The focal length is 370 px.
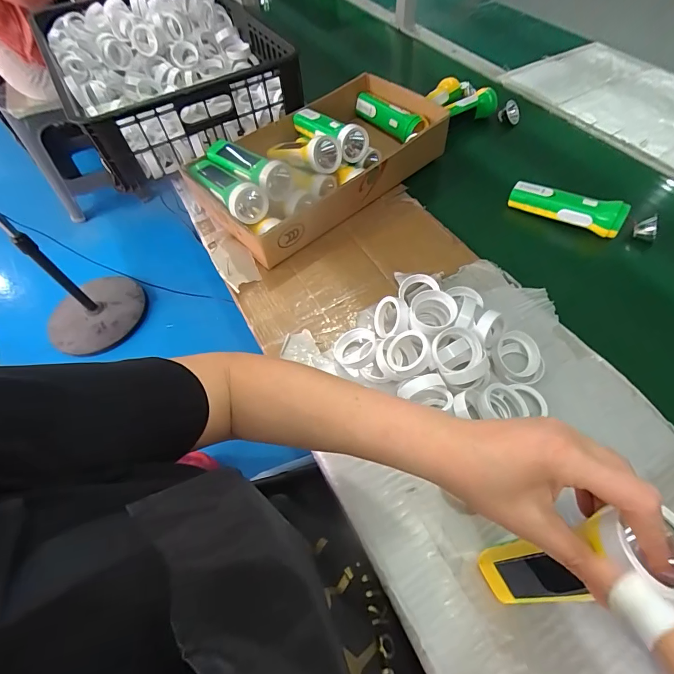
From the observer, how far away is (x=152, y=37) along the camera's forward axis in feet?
2.477

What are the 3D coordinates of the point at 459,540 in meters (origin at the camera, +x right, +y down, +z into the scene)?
(0.117, 0.193, 0.356)

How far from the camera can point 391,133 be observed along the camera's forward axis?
0.690 metres

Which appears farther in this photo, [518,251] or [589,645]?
[518,251]

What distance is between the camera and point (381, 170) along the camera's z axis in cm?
58.1

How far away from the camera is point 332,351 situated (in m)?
0.472

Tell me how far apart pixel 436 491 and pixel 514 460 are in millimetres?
175

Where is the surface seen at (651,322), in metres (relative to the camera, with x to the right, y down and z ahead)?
(0.495, -0.023, 0.570)

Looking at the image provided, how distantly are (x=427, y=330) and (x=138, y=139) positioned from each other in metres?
0.617

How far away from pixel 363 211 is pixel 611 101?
1.962 ft

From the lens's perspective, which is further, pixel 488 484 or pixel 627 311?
pixel 627 311

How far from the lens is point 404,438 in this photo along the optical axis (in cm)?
27.2

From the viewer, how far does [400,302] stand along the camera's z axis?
46.0 centimetres

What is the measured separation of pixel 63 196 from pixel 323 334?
192.7cm

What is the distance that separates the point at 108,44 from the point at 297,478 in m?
0.922

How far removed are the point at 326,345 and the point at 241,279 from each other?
16.4 centimetres

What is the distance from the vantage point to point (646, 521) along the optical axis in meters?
0.194

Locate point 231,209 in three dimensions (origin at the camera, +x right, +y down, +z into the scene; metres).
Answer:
(-0.144, -0.176, 0.515)

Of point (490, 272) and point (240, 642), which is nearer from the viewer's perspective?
point (240, 642)

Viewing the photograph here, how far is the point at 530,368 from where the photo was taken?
16.71 inches

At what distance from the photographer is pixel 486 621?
1.060 ft

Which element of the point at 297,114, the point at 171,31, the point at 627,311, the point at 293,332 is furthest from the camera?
the point at 171,31

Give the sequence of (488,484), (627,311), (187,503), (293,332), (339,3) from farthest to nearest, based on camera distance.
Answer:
(339,3) > (627,311) > (293,332) > (488,484) > (187,503)
